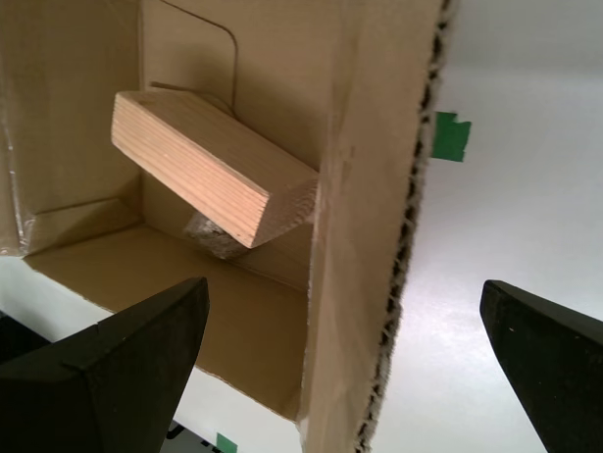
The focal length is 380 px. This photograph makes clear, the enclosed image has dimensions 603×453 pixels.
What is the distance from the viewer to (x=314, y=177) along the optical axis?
233mm

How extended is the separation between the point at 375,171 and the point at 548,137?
0.164 metres

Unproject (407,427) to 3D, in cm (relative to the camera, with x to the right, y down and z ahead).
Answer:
(7.5, 14.2, 26.6)

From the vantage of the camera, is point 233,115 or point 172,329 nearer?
point 172,329

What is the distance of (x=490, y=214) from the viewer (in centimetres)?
20.6

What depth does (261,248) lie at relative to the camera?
286 millimetres

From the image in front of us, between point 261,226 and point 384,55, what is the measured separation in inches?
5.84

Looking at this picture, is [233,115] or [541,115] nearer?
[541,115]

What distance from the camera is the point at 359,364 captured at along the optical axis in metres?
0.072

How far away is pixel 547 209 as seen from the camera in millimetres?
191

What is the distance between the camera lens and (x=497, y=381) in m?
0.226

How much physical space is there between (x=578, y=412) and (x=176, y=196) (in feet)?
0.978

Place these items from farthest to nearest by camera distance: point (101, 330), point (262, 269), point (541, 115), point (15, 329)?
1. point (15, 329)
2. point (262, 269)
3. point (541, 115)
4. point (101, 330)

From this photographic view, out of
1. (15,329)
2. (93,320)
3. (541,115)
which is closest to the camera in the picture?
(541,115)

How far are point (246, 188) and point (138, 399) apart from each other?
0.136 m

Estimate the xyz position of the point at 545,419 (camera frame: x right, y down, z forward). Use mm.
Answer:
(53, 42, 80)

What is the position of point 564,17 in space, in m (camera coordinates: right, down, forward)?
(0.121, -0.096, 0.170)

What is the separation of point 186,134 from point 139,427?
171mm

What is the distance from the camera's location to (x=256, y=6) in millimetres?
241

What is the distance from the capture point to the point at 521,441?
22.7 centimetres

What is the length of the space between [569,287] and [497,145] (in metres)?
0.084

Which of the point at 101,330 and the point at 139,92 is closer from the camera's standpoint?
the point at 101,330

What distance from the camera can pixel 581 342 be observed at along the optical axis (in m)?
0.070
